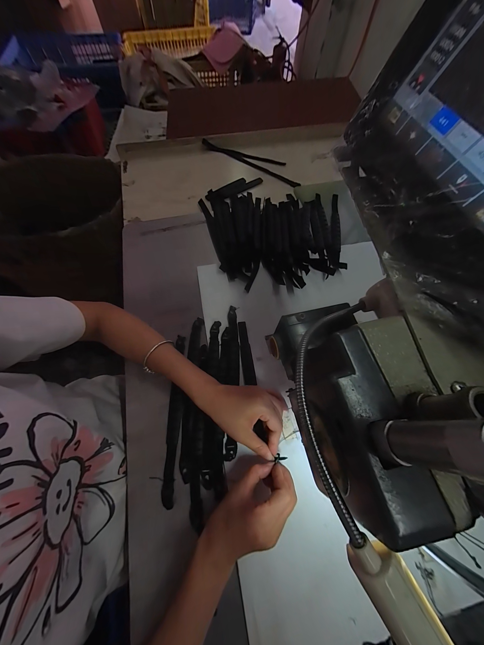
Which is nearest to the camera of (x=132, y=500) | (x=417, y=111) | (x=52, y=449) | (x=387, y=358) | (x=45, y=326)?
(x=387, y=358)

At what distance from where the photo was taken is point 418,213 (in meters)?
0.138

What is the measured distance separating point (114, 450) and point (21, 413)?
0.433ft

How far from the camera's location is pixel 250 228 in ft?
1.522

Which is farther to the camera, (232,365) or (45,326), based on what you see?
(232,365)

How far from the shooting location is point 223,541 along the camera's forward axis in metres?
0.232

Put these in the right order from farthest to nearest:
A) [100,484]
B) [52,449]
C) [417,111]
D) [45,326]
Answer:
[100,484] > [45,326] > [52,449] > [417,111]

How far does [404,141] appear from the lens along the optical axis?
0.507 feet

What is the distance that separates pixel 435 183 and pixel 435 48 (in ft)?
0.288

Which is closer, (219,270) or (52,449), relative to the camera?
(52,449)

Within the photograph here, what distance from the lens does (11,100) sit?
706 millimetres

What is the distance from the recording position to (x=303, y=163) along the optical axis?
0.584 metres

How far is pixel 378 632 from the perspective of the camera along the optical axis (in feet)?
0.780

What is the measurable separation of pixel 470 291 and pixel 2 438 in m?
0.343

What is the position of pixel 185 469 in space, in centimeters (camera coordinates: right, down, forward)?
(-7.7, 20.1, 29.8)

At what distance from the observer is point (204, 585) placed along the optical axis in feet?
0.734

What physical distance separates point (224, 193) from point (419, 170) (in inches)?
18.68

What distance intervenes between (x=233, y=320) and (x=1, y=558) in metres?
0.329

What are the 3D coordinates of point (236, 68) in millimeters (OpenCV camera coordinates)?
(-46, -2115, 1817)

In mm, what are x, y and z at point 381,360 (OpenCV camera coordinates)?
(81, 22, 126)

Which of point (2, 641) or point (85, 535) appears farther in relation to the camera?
point (85, 535)

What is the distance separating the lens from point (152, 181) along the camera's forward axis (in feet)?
1.742

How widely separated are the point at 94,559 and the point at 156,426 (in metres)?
0.212
